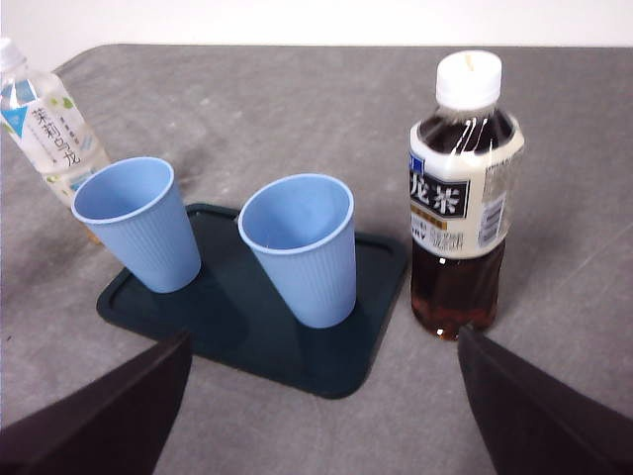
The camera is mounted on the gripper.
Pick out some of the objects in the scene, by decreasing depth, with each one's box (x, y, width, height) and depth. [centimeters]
blue plastic cup: [72, 157, 129, 136]; 40.9 cm
black tray: [97, 204, 310, 194]; 38.9 cm
clear plastic bottle: [0, 38, 110, 170]; 37.3 cm
blue plastic cup: [238, 174, 118, 155]; 36.7 cm
dark tea bottle: [409, 50, 115, 289]; 22.3 cm

